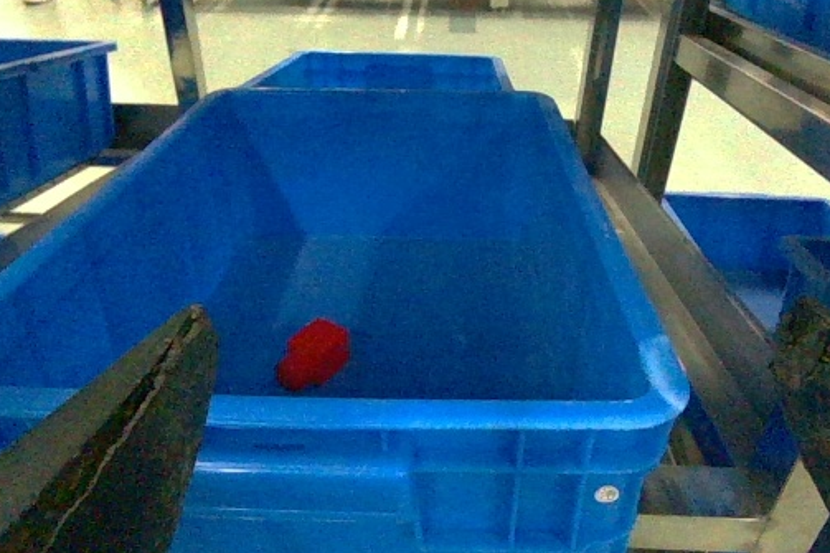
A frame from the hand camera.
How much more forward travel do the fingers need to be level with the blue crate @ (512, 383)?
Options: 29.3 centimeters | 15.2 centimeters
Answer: 29.3 centimeters
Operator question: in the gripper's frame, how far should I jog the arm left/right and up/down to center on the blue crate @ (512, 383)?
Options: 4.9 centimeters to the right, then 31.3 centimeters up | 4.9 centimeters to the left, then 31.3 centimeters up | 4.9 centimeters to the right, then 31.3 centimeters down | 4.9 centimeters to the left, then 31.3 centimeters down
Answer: 4.9 centimeters to the right, then 31.3 centimeters down
